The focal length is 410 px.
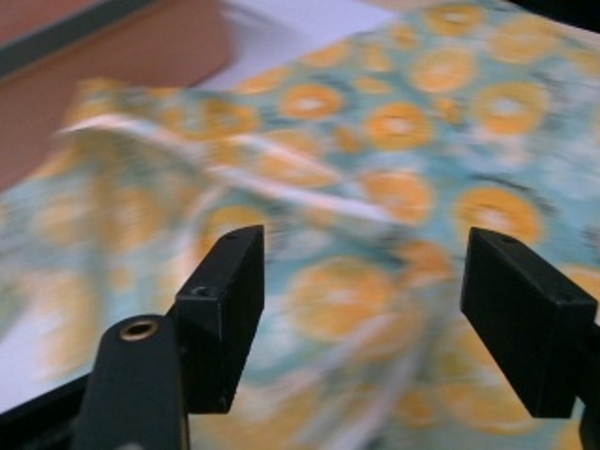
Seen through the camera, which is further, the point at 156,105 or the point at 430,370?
the point at 156,105

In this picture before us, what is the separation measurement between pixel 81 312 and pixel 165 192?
88 mm

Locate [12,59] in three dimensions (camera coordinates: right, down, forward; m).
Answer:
(-0.170, -0.098, 0.250)

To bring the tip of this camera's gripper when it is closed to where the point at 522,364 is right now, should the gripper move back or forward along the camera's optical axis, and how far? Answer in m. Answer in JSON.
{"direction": "back", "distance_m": 0.035}

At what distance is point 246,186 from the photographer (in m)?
0.263

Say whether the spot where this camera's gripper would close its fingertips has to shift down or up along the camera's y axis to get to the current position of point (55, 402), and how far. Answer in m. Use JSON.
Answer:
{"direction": "down", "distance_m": 0.021}

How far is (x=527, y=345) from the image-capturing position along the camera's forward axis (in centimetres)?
7.4

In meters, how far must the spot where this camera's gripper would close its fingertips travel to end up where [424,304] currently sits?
0.098

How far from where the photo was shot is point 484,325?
0.091 meters

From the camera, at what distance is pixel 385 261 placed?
21.2cm

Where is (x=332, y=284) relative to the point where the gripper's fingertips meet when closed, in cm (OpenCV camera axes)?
(0.2, 2.4, 9.9)

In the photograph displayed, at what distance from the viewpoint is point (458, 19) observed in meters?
0.323

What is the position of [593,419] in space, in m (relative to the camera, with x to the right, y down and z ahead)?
(0.047, 0.031, 0.062)

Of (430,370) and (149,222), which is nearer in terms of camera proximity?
(430,370)

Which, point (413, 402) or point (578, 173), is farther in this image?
point (578, 173)

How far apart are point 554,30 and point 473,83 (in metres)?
0.083

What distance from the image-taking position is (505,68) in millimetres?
282

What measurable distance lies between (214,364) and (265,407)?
0.402 ft

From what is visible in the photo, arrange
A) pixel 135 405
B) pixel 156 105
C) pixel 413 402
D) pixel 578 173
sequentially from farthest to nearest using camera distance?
pixel 156 105, pixel 578 173, pixel 413 402, pixel 135 405

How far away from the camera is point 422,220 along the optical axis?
0.225 metres

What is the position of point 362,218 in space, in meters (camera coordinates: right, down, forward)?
(0.036, -0.004, 0.231)

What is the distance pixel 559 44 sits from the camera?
28.2 centimetres

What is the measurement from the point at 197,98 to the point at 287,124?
0.077 meters

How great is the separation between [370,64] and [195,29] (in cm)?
13.8

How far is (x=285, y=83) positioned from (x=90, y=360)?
232 millimetres

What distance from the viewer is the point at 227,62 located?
1.166 feet

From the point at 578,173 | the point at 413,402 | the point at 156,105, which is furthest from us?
the point at 156,105
